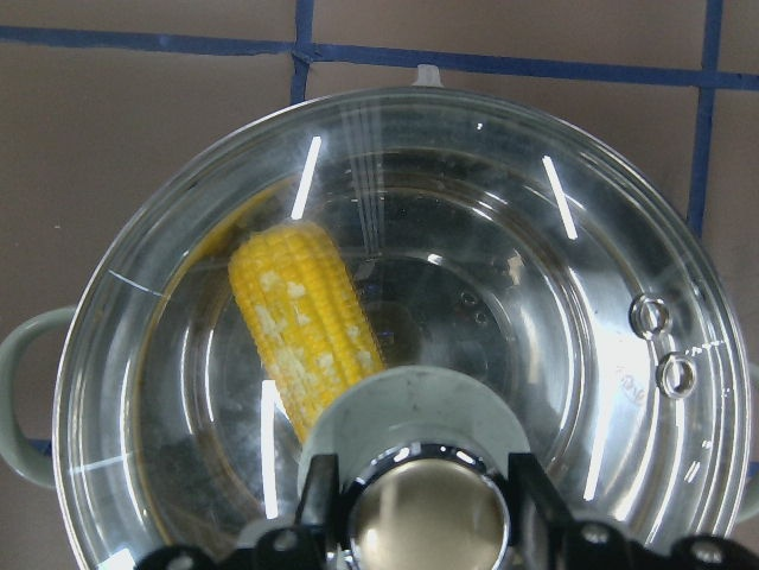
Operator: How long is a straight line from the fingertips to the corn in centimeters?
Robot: The corn is located 9.1 centimetres from the end effector's fingertips.
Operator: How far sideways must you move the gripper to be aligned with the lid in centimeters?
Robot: The side-to-side move that centers the gripper on the lid is 5.3 centimetres to the right.
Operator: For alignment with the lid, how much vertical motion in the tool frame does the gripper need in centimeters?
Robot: In the gripper's frame, the lid's up/down displacement from the approach line is 5.7 centimetres up.
